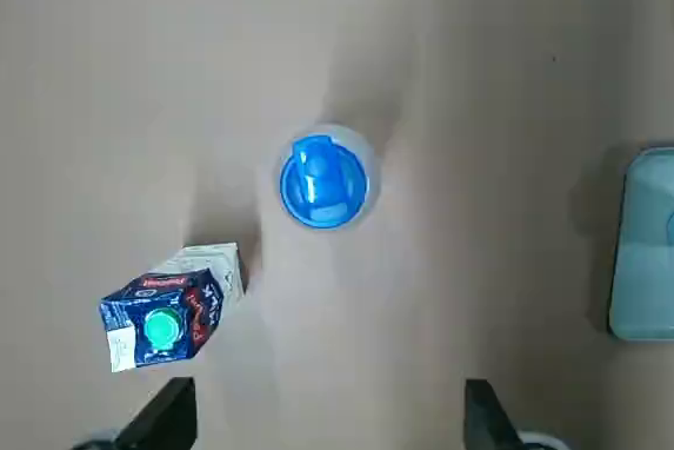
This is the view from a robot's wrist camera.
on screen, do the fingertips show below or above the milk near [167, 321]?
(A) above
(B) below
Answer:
B
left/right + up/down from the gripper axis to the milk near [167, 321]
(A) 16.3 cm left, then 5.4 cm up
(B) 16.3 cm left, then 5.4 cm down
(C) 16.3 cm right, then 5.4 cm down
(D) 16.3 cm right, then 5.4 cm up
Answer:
B
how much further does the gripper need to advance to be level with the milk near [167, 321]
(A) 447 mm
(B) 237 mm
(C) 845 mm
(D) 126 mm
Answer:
B
